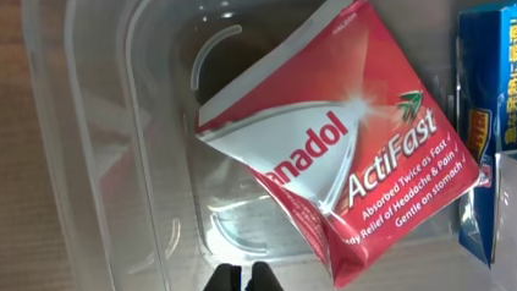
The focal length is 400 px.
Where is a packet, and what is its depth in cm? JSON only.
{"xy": [328, 119], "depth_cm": 12.3}
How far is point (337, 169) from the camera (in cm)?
12.5
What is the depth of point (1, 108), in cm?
15.9
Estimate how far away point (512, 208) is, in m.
0.13
